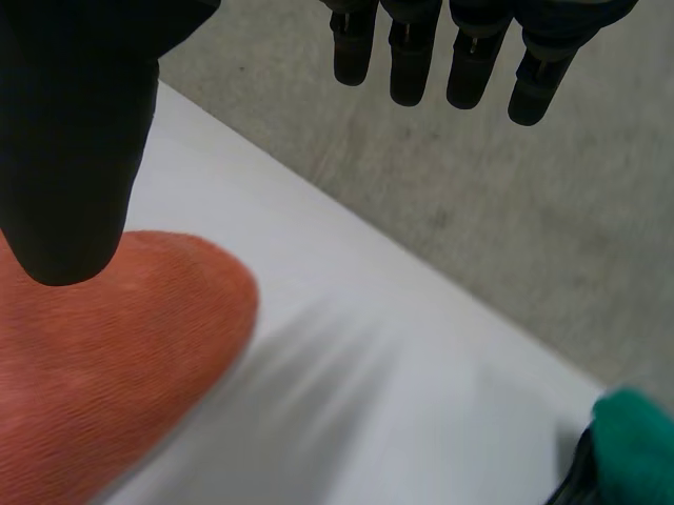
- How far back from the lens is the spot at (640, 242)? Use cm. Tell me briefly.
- Measured from the camera, the spot at (640, 242) is 52.3 cm away.
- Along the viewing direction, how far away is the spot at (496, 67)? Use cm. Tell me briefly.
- The spot at (496, 67) has a depth from the camera of 54.7 cm.
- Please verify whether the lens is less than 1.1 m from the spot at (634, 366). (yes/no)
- Yes.
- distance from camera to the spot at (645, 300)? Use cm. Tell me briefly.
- The spot at (645, 300) is at a depth of 53.7 cm.
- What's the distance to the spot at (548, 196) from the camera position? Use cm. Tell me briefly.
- Looking through the camera, the spot at (548, 196) is about 55.7 cm away.
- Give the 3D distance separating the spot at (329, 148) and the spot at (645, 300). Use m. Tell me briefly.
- Measured point to point, the spot at (329, 148) and the spot at (645, 300) are 0.495 m apart.
